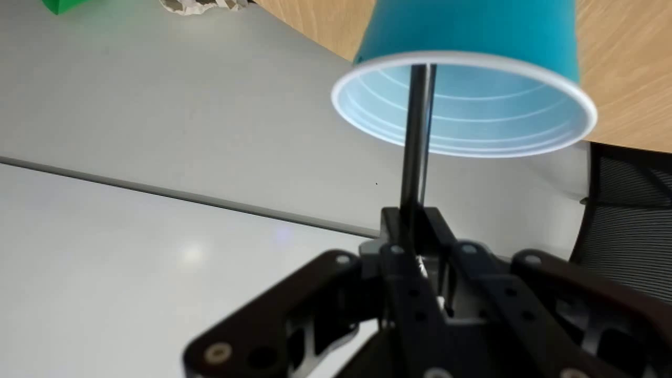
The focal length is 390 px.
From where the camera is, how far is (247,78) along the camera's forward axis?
134.1 centimetres

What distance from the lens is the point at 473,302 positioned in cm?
10.7

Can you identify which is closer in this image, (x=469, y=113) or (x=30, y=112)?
(x=469, y=113)

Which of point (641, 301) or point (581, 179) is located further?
point (581, 179)

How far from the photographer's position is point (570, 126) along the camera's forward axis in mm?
144

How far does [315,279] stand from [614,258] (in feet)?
3.936

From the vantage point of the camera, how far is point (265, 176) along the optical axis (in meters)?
1.291

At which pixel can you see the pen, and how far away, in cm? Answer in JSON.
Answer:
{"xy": [419, 126], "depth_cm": 15.4}

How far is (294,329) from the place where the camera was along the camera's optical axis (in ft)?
0.315

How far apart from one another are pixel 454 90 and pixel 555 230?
121.2 centimetres

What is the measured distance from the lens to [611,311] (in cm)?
9.9

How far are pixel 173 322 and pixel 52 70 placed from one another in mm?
1012

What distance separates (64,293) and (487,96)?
1524 millimetres

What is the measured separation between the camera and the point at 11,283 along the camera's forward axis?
1.295m

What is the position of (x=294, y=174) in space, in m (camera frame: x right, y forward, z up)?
(-0.150, 1.284, 0.051)

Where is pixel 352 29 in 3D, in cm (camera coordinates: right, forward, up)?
(1.0, 30.5, 12.7)

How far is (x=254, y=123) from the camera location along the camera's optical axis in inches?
51.83

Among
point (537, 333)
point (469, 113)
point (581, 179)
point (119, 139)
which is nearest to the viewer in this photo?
point (537, 333)
